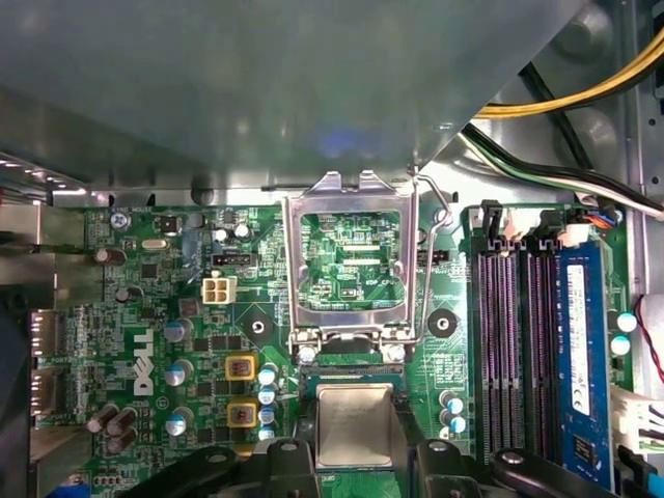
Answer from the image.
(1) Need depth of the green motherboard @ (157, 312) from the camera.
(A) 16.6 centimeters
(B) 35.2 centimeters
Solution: (A) 16.6 centimeters
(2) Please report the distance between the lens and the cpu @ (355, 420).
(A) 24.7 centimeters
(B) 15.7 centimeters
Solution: (B) 15.7 centimeters
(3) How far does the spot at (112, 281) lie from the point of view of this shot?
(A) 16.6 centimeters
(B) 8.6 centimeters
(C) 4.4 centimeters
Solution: (A) 16.6 centimeters
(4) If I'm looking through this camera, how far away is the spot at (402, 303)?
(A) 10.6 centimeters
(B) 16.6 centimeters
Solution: (B) 16.6 centimeters
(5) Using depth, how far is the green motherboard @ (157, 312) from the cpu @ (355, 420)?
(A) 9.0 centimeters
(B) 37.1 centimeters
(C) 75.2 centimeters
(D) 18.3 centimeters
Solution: (A) 9.0 centimeters
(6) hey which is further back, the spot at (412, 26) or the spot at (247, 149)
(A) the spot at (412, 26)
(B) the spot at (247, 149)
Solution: (B) the spot at (247, 149)
